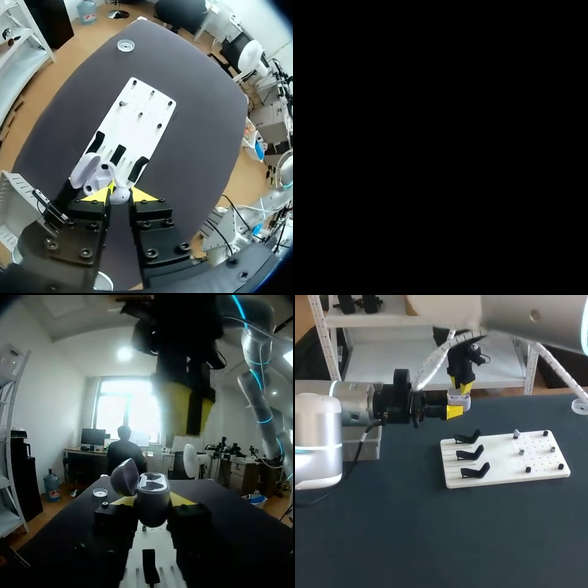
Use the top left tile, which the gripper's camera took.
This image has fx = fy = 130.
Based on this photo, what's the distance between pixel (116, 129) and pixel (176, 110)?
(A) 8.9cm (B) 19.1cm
B

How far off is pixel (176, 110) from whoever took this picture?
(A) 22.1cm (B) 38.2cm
B

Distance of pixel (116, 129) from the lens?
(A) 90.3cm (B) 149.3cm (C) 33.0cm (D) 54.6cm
C

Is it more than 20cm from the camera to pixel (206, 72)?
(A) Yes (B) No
A

